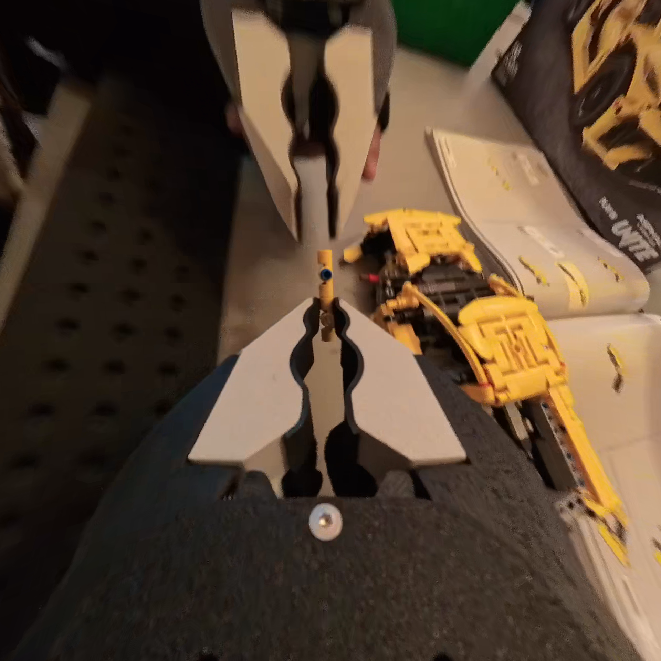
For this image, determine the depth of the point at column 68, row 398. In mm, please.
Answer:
132
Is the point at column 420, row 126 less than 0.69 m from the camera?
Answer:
yes
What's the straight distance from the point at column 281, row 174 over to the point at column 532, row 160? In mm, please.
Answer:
427
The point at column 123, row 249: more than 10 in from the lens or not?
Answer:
no
